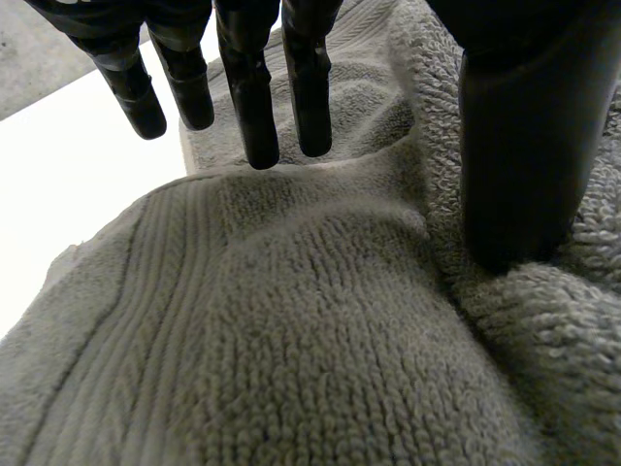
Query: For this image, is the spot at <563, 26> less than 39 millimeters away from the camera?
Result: no
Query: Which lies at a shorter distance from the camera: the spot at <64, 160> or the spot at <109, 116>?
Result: the spot at <64, 160>
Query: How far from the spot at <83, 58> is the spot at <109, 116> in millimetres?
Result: ~271 millimeters
